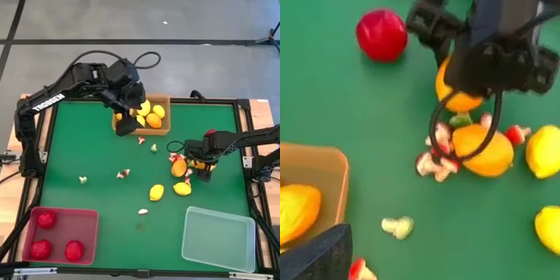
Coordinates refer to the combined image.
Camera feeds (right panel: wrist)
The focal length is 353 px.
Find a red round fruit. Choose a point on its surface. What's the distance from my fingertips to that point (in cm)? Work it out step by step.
Where the fingertips would meet: at (464, 239), depth ~ 11.0 cm
Red round fruit: at (380, 34), depth ~ 45.7 cm
Ahead = object depth - fingertip depth = 45.7 - 11.0 = 34.7 cm
Right of the fingertips ~ -7.7 cm
Down from the fingertips ~ -20.7 cm
Straight-line distance = sqrt(ahead**2 + right**2 + down**2) = sqrt(34.7**2 + (-7.7)**2 + (-20.7)**2) = 41.1 cm
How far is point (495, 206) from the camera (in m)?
0.451
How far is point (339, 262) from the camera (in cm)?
9.1
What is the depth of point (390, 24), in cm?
45.8
